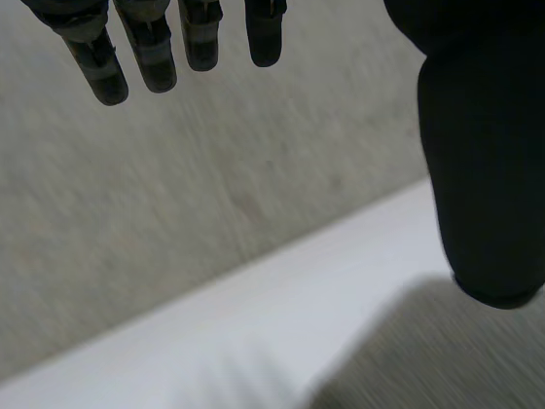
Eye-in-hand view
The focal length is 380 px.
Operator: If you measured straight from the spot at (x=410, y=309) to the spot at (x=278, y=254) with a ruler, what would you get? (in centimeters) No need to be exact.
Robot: It comes to 35 cm.
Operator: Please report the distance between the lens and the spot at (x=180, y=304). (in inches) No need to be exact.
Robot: I'd say 24 in.
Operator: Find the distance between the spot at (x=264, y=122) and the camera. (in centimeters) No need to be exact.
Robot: 67 cm or so.
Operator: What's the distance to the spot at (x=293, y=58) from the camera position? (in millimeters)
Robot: Roughly 682 mm from the viewpoint.
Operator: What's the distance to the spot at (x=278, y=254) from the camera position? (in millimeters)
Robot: Depth: 669 mm.
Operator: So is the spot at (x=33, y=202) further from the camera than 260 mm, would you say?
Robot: yes
